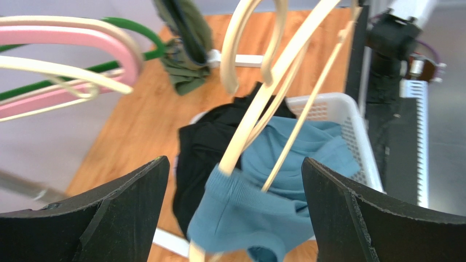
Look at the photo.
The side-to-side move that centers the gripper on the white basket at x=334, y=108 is 20 cm right.
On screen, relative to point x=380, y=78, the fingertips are lower.
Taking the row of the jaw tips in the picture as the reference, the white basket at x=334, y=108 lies above it.
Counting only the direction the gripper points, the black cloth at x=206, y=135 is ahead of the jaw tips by 20 cm.
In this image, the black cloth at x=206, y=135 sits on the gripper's left.
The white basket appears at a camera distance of 48 cm.
